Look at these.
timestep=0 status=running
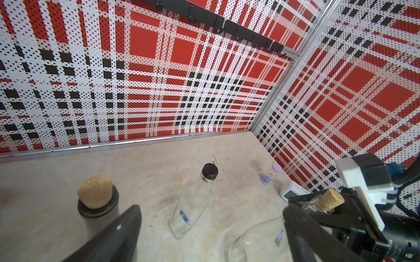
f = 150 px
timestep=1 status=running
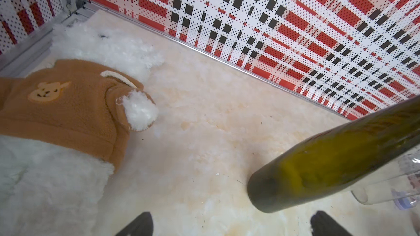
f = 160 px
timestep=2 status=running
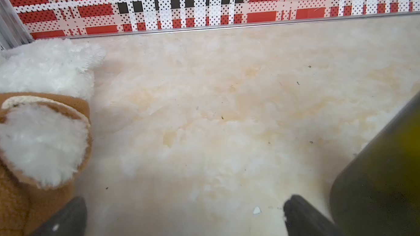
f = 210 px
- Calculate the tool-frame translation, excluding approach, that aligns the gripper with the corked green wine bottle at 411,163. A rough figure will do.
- Right 13 cm; up 0 cm
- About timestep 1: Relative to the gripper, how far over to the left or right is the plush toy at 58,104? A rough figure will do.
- Left 18 cm
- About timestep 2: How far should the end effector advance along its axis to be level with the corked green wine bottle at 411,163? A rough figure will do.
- 2 cm
